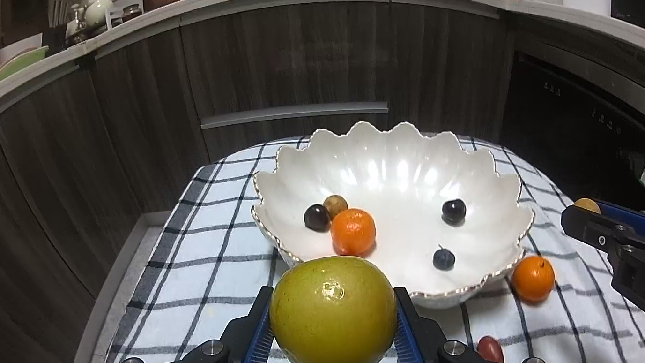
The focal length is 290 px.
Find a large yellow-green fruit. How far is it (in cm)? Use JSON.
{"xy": [331, 306], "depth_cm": 8.6}
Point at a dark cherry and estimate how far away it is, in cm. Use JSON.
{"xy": [454, 208], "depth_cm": 30.2}
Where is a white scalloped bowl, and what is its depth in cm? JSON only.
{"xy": [399, 175], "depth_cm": 37.8}
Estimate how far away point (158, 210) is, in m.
1.007
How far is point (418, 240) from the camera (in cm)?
29.6
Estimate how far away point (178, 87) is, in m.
0.715
